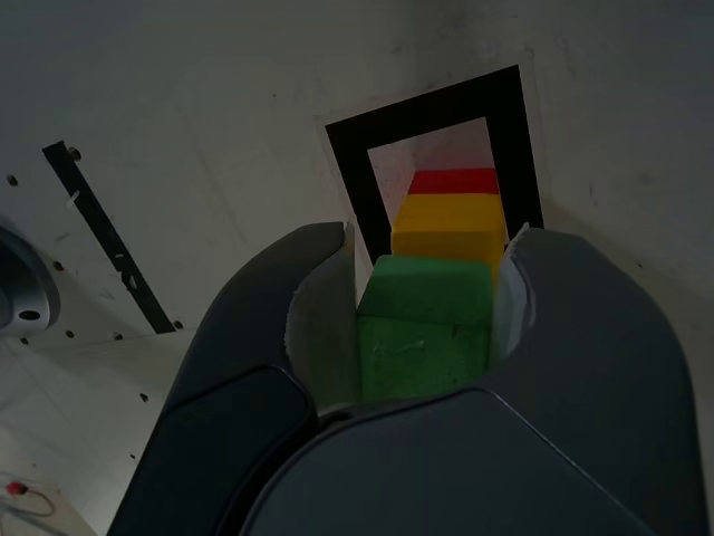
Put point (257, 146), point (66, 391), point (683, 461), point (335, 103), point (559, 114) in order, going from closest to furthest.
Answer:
point (683, 461), point (559, 114), point (335, 103), point (257, 146), point (66, 391)

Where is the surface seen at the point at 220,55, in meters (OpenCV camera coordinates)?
(-0.070, -0.111, 0.226)

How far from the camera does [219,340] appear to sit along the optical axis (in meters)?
0.08

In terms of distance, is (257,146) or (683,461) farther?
(257,146)

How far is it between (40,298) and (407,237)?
0.33m

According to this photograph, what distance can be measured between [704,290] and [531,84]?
14.2cm

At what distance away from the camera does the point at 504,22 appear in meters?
0.19

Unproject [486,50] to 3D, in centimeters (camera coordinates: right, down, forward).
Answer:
(6.1, -9.9, 19.7)

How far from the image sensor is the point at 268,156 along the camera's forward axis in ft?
0.81

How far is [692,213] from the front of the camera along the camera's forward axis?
0.21 m

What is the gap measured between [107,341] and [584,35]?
385 mm

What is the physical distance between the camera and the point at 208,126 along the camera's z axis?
9.72 inches

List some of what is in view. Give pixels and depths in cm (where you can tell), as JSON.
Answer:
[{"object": "green cube", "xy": [427, 324]}, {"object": "red cube", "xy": [454, 181], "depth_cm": 20.8}, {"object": "yellow cube", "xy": [450, 222], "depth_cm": 15.2}]

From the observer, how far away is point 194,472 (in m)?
0.06

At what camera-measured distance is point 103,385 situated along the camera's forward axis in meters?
0.39

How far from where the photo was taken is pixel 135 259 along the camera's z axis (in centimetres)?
30.9

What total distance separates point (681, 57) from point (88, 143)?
318 mm
